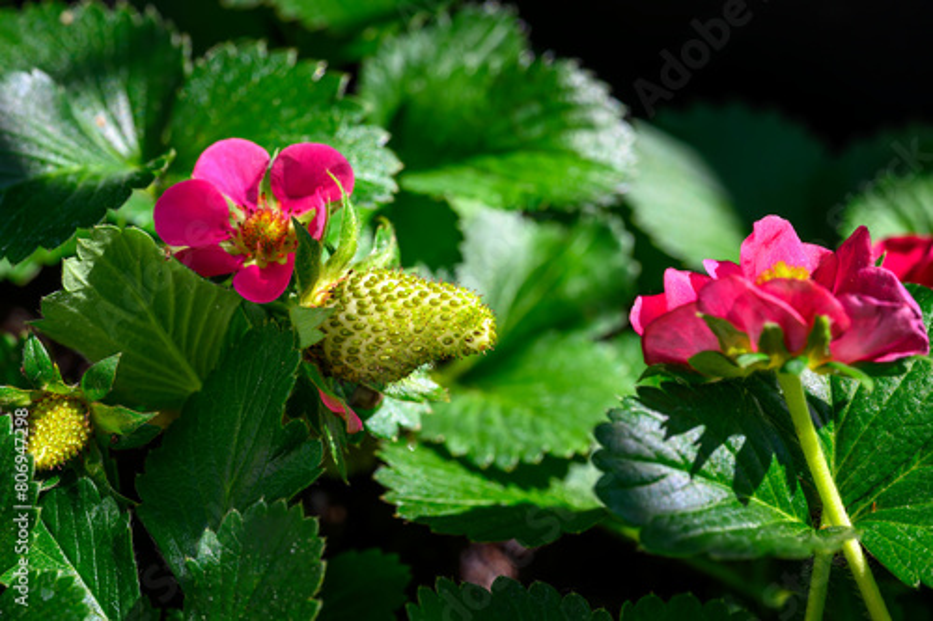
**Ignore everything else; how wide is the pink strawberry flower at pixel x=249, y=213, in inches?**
1.4

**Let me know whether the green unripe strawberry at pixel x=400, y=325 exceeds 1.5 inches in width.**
No

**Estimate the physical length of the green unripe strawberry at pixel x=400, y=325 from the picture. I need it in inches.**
1.1

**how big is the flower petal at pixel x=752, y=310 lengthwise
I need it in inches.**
0.7

